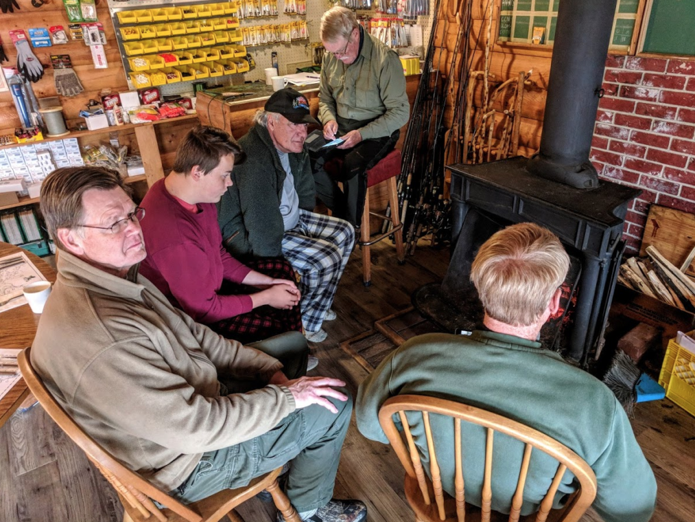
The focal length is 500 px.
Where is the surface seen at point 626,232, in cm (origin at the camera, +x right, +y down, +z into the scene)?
(155, -16, 277)

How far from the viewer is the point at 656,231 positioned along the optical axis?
8.51ft

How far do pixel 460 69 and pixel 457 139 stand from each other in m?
0.47

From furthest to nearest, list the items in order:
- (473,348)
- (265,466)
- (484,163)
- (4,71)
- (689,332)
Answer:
(4,71), (484,163), (689,332), (265,466), (473,348)

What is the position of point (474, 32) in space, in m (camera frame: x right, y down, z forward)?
(0.83, -1.49, 3.27)

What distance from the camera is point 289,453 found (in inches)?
56.0

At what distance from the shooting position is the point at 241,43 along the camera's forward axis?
13.2ft

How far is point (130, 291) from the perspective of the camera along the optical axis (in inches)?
48.9

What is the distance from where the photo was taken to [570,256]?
224 cm

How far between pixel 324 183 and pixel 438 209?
1002mm

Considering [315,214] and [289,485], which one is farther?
[315,214]

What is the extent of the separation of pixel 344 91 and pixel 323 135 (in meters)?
0.30

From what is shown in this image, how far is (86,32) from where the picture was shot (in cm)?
338

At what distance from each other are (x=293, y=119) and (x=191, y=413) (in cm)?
145

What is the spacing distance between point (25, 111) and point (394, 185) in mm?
2506

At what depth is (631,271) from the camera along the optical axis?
2610 mm

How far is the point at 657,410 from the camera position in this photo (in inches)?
85.2

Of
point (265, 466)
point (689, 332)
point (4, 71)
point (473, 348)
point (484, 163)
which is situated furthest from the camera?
point (4, 71)

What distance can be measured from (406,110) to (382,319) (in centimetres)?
125

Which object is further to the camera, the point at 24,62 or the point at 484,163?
the point at 24,62

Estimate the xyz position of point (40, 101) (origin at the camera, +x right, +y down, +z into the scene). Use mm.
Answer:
(-2084, -1084, 3401)

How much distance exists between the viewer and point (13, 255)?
81.4 inches

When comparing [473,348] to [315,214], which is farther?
[315,214]
